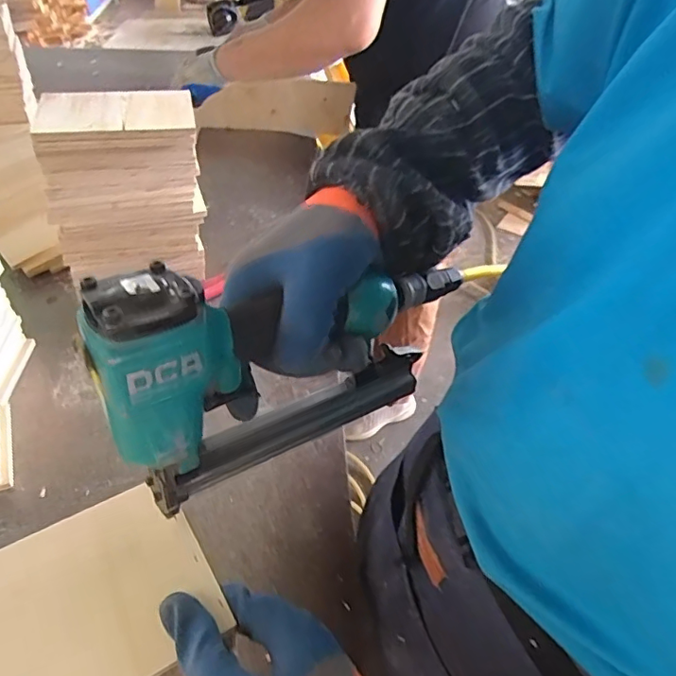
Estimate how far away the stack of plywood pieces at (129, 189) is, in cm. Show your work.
Endpoints: (118, 91), (118, 274)
Actual size ≈ 24.8 cm
Size in pixels = 274 − 91 = 183 px
Focal length ≈ 530 px
Depth = focal length × actual size / size in pixels = 530 × 24.8 / 183 = 71.8 cm
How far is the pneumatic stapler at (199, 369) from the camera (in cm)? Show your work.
Endpoints: (116, 449), (459, 273)
Actual size ≈ 24.5 cm
Size in pixels = √((459 − 116)² + (449 − 273)²) = 386 px
Depth = focal length × actual size / size in pixels = 530 × 24.5 / 386 = 33.6 cm
